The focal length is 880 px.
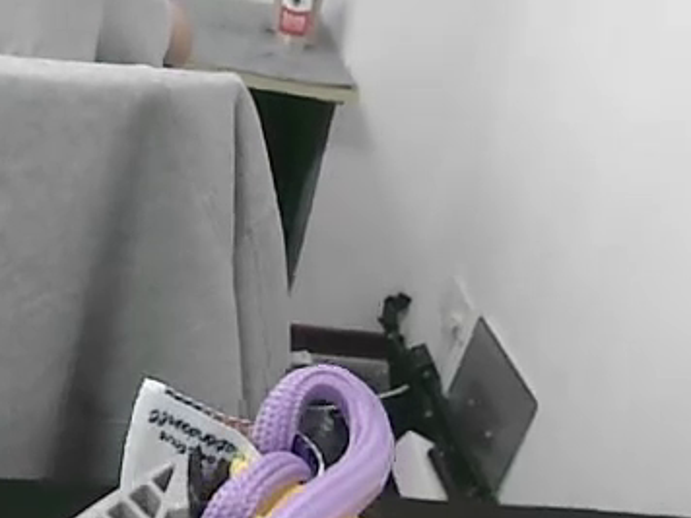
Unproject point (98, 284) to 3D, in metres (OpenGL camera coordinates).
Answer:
(-0.189, -0.019, -0.661)

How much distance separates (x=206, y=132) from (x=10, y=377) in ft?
0.796

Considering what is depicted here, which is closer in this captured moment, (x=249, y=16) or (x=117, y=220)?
(x=117, y=220)

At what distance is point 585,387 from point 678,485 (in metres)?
0.231

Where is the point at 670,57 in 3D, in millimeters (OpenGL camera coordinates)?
(402, 248, -1144)

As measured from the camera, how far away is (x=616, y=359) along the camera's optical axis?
3.953ft

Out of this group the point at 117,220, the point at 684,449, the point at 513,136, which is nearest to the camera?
the point at 117,220

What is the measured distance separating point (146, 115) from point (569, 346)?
86.2 centimetres

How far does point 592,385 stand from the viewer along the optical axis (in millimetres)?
1251

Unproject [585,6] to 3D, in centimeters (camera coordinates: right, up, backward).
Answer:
(34.9, 36.7, -134.9)

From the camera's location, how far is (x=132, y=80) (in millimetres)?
626

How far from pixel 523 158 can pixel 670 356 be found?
19.80 inches

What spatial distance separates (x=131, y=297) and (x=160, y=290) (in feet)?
0.076

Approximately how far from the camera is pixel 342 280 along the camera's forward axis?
2008 millimetres

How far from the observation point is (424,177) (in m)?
1.886

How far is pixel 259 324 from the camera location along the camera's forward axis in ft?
2.414

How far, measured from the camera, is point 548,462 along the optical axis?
4.429ft

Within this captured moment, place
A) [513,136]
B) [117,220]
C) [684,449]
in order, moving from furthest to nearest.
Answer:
[513,136]
[684,449]
[117,220]

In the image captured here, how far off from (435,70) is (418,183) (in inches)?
9.31

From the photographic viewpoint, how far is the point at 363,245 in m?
1.968

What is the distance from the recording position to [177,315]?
691mm

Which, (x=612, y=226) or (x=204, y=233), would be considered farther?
(x=612, y=226)
